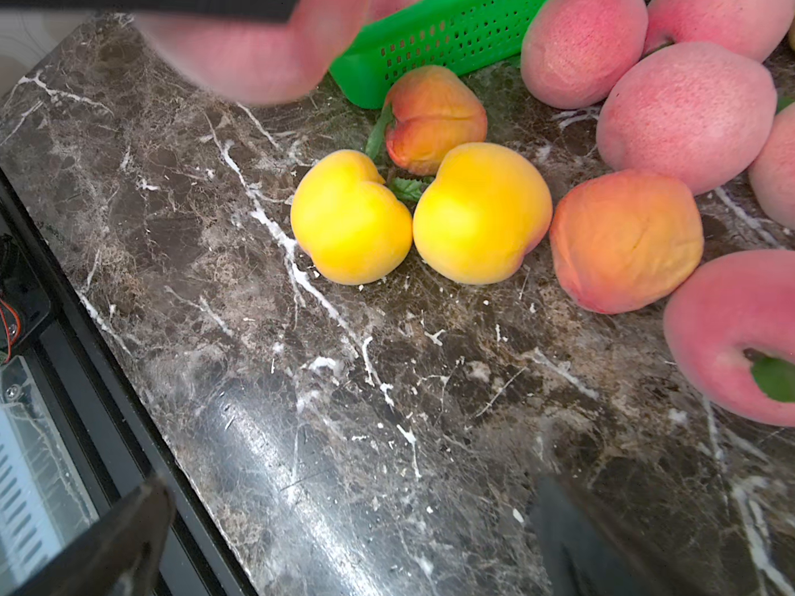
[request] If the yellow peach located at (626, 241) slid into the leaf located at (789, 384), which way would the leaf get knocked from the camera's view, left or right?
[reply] Right
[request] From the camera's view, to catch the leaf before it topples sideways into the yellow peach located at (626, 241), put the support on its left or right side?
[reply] Left
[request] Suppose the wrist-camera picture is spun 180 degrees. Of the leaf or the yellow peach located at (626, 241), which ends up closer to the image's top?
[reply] The leaf
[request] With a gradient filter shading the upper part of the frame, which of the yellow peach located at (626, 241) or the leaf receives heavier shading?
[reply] The yellow peach
